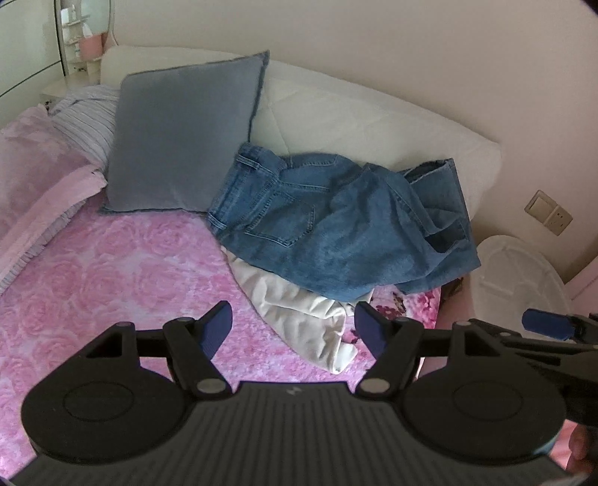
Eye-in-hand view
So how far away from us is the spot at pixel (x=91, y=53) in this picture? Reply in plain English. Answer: About 91.4 cm.
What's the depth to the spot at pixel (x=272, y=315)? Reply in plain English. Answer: Around 49.7 cm.
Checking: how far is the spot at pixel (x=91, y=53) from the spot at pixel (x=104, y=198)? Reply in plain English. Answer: Roughly 105.2 cm.
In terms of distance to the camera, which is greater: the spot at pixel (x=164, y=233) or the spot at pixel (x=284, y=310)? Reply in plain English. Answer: It's the spot at pixel (x=164, y=233).
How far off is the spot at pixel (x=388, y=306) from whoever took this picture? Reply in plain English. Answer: Depth: 53.0 cm.
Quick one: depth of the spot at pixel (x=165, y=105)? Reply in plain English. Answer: I'd estimate 55.2 cm.
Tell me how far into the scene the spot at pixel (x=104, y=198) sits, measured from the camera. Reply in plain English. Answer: The spot at pixel (x=104, y=198) sits about 63.2 cm away.
